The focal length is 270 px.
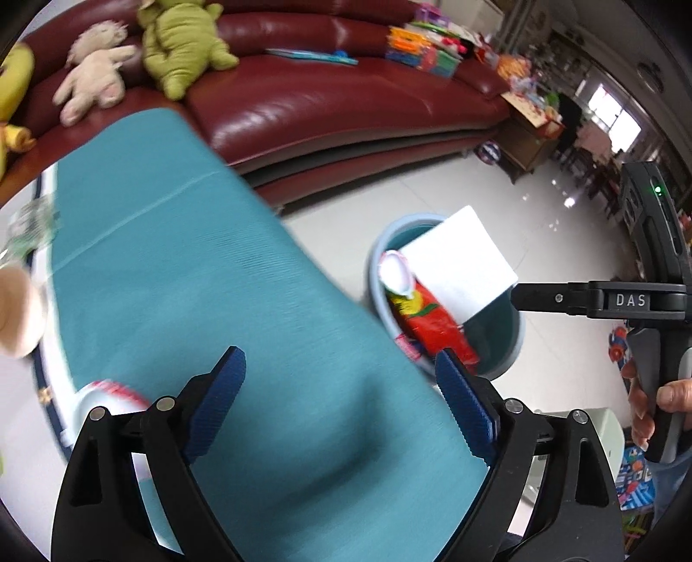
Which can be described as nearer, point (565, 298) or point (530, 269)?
point (565, 298)

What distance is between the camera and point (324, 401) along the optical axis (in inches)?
5.82

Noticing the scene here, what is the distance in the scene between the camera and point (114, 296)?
5.72 inches

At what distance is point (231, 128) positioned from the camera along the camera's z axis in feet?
1.395

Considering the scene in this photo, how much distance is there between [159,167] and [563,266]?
178.9cm

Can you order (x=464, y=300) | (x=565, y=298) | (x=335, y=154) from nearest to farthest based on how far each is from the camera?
(x=565, y=298) < (x=464, y=300) < (x=335, y=154)

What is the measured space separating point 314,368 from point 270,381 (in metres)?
0.028

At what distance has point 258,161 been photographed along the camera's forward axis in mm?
499

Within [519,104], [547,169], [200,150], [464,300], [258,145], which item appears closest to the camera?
[200,150]

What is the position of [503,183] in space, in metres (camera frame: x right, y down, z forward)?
(1.070, -0.641, 1.407)

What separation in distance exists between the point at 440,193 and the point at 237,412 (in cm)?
122.2

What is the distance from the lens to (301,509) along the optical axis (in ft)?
0.364

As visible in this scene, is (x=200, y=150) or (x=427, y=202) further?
(x=427, y=202)

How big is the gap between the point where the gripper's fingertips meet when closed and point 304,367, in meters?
0.037

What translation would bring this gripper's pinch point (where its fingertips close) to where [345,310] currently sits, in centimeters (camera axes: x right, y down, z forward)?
(0.5, -1.5, 5.2)

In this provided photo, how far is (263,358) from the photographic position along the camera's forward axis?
0.501ft

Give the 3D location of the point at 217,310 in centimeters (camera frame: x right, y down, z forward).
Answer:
(-7.9, 1.9, 16.1)

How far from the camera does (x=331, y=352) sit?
0.164 m

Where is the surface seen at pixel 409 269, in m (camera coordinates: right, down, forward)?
(0.094, -0.016, 0.347)

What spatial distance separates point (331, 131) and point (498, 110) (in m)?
1.190

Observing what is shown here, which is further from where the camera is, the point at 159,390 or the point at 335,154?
the point at 335,154

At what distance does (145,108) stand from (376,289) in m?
0.638

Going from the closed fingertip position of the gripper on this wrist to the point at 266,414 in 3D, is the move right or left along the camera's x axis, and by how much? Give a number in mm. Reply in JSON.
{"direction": "left", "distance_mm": 42}

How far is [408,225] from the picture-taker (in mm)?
334

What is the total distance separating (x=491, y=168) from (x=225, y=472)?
1935mm

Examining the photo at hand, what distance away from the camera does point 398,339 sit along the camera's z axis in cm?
24.5

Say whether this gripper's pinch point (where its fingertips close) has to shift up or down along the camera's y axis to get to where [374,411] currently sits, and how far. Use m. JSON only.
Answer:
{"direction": "down", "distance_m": 0.046}
